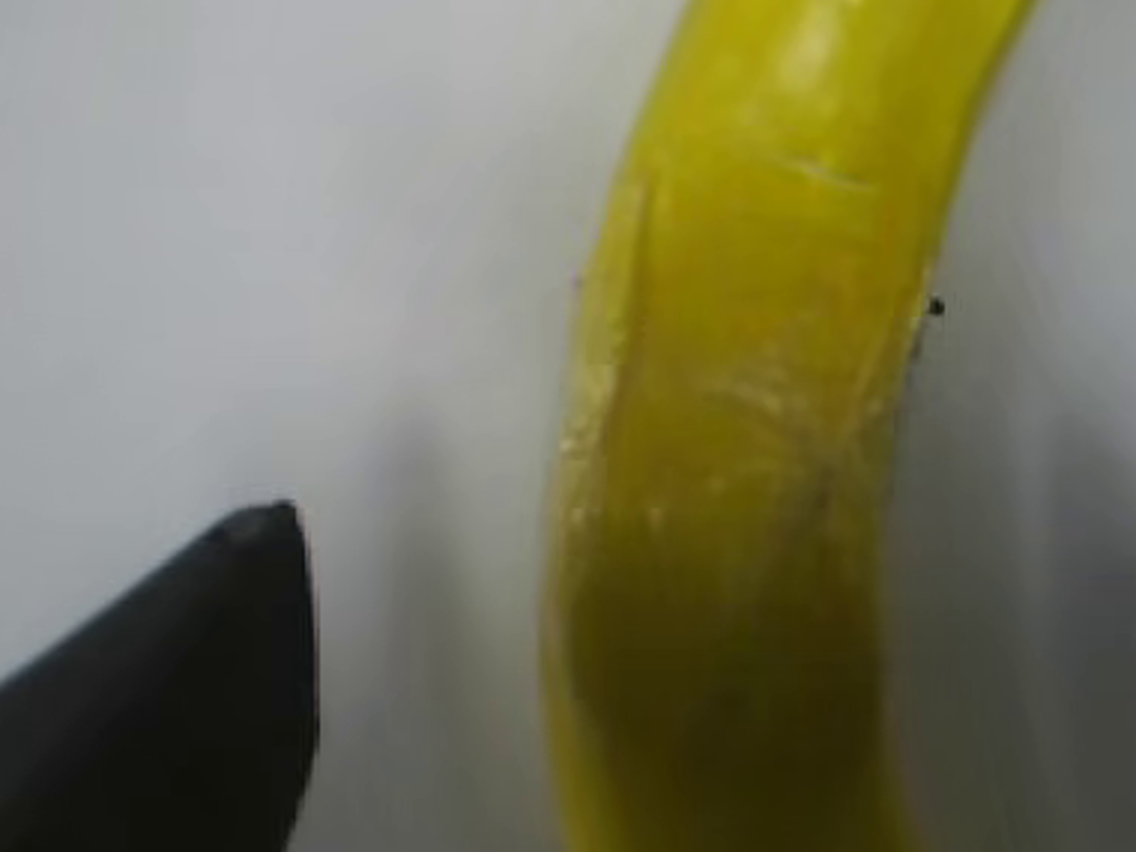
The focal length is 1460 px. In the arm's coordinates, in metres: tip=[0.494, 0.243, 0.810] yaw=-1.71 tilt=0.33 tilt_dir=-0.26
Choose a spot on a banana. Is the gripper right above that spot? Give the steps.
Banana: at (823, 333)
Where the gripper would land: (726, 564)
Error right in the picture ≈ 0.009 m
Error up in the picture ≈ 0.021 m
Picture right, in the arm's axes = (cos(yaw), sin(yaw)) = (cos(-1.71), sin(-1.71)) = (-0.139, -0.990)
Picture up, in the arm's axes = (-sin(yaw), cos(yaw)) = (0.990, -0.139)
Move = error right × picture right + error up × picture up = 0.009 × (-0.139, -0.990) + 0.021 × (0.990, -0.139) = (0.020, -0.012) m
Goal = tip + move = (0.494, 0.243) + (0.020, -0.012) = (0.514, 0.231) m
Length of the move = √(0.020² + (-0.012)²) = 0.023 m
Lined up (within 0.02 m)? 0.023 ≥ 0.02, so no
